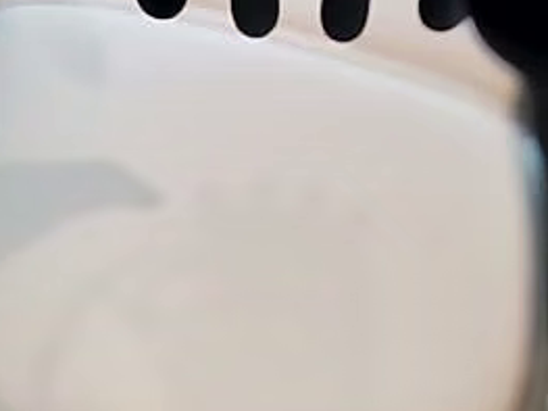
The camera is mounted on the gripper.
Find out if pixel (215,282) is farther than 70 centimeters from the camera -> No.
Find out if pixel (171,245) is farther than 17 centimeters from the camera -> Yes.
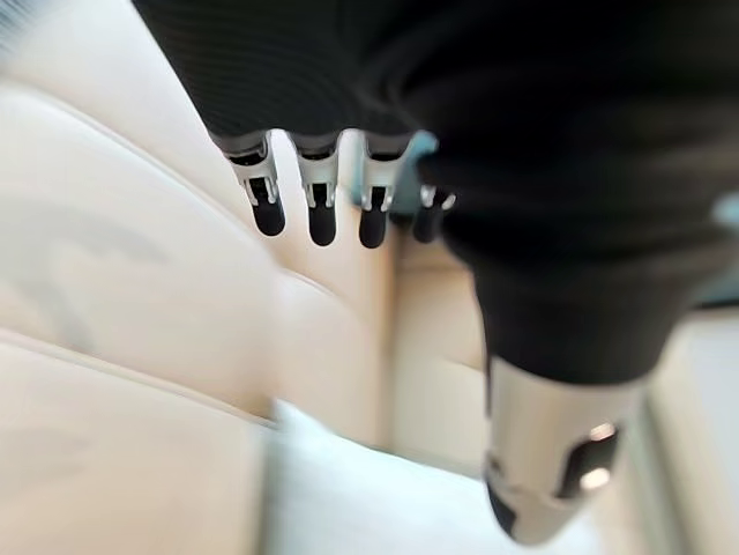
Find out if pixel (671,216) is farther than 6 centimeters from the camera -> No.
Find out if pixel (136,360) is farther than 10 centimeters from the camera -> Yes.
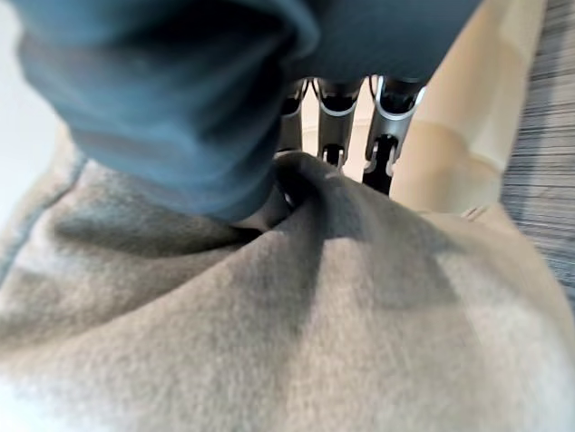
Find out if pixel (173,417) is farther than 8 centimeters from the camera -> No.
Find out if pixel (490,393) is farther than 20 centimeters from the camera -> No.
